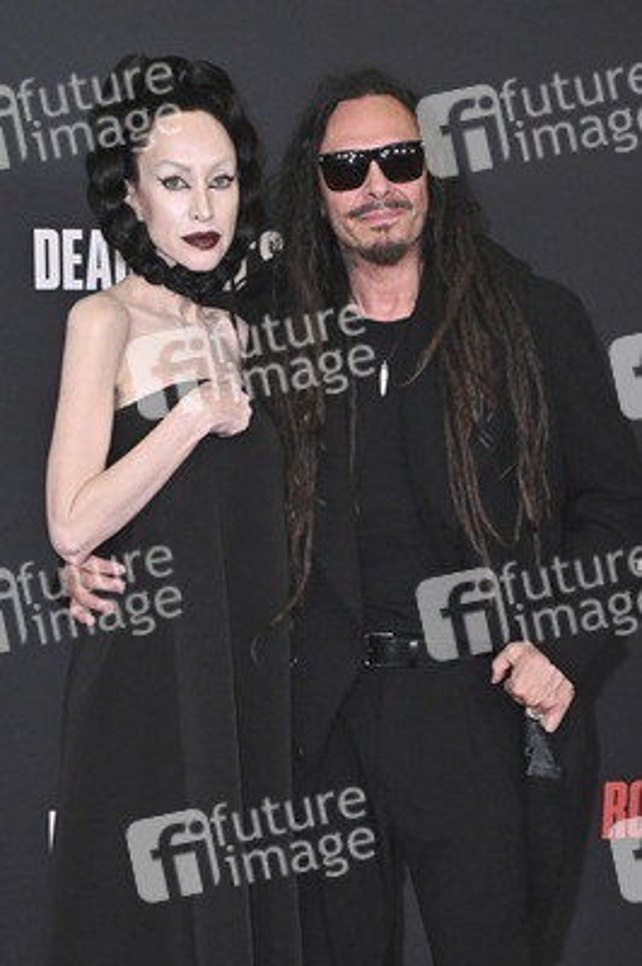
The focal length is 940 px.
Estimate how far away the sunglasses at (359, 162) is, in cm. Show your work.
Opposite edges: (321, 175), (425, 159)
Physical size: about 14.9 cm
Apparent size = sqrt((425 - 321)^2 + (175 - 159)^2) = 105 px
Depth = focal length * physical size / apparent size = 940 * 14.9 / 105 = 133.4 cm
